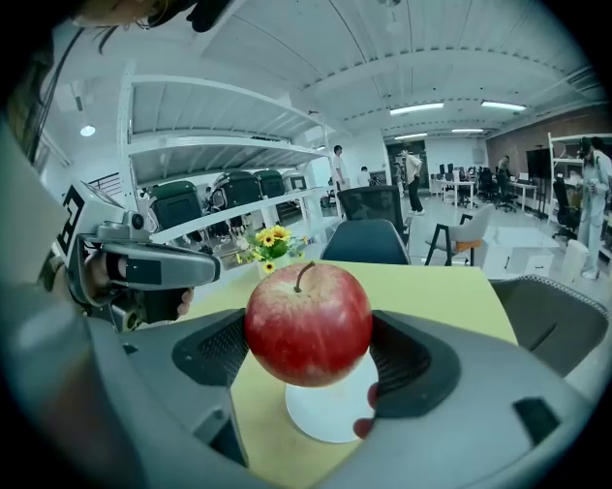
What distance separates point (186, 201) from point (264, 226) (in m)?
3.796

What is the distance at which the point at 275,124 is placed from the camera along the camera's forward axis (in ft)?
4.494

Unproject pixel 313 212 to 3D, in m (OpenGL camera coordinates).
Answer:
(0.116, 0.511, -2.296)

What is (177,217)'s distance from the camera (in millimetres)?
640

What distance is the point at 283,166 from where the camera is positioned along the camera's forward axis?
1866mm

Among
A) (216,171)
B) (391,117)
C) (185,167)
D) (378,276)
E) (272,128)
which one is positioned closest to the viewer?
(378,276)

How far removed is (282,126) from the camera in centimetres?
145.4

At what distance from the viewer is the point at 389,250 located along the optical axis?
2.086 ft

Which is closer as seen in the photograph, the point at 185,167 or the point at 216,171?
the point at 185,167

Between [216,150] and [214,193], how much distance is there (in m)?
0.289

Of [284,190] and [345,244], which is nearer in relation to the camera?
[345,244]

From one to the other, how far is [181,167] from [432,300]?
148.2 cm

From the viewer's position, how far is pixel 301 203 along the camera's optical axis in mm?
2274

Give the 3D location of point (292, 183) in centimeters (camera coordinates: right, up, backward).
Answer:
(-13.3, 61.8, -141.1)

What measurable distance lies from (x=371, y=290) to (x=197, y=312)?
1.765 feet

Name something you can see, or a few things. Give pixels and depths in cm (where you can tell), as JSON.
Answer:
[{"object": "small white plate", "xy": [328, 412]}, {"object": "red apple", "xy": [309, 325], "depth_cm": 5.8}]

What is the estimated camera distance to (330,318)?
0.059 meters

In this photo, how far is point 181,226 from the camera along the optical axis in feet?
1.864
